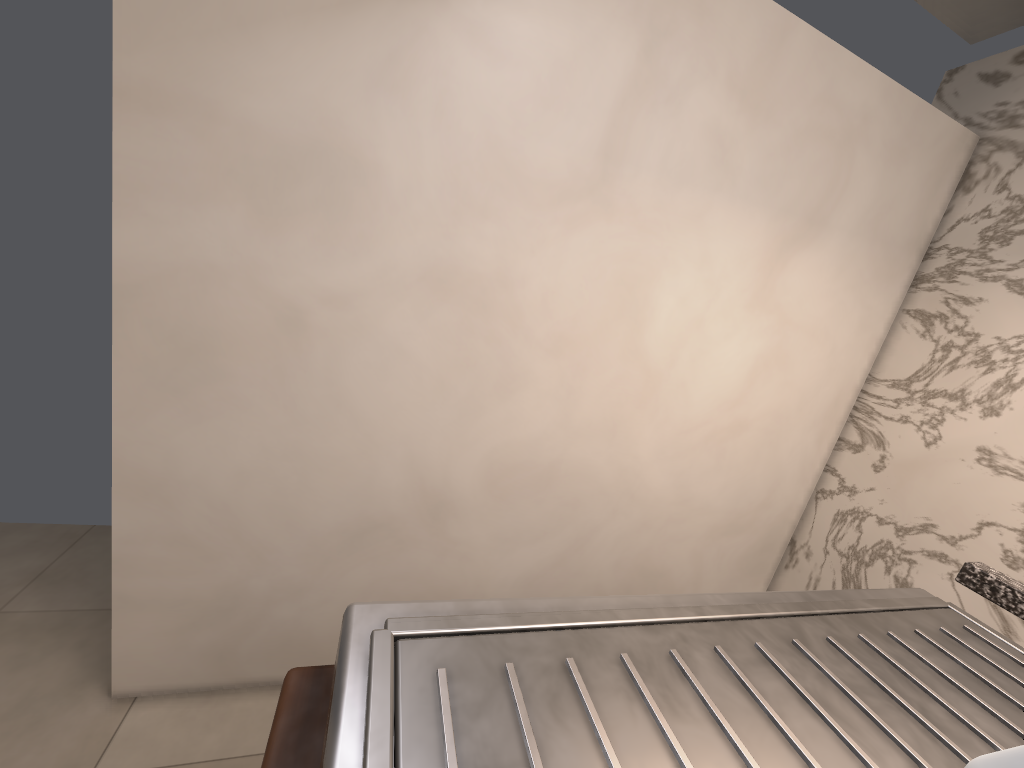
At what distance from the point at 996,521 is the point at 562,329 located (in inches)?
50.95

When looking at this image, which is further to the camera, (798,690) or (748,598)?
(748,598)

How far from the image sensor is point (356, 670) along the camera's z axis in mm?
365

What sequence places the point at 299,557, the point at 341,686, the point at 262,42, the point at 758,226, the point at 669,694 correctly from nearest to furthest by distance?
the point at 341,686, the point at 669,694, the point at 262,42, the point at 299,557, the point at 758,226

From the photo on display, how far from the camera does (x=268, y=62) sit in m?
0.72

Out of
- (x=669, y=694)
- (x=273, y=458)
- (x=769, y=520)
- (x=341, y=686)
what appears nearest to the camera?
(x=341, y=686)

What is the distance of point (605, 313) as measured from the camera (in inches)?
41.48

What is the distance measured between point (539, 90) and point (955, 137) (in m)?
1.34

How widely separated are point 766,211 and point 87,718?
2152mm

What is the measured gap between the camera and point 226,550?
96.3cm

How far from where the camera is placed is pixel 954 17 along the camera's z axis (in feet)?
4.09

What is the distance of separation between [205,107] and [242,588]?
1067 mm

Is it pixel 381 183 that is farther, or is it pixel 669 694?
pixel 381 183

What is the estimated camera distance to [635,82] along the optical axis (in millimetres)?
902

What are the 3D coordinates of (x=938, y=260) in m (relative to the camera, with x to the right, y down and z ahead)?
(1.375, -0.398, 1.275)

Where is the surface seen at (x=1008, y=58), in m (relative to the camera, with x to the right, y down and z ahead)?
(1.500, -0.983, 1.194)

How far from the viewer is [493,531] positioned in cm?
116.3

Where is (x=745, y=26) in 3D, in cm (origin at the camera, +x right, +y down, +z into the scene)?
(55.1, -84.3, 93.3)

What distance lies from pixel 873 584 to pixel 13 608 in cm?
263.4

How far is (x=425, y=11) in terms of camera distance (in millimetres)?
760

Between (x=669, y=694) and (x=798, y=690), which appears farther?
(x=798, y=690)

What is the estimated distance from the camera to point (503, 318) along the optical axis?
0.98m

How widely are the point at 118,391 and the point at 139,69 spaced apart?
59.2 centimetres
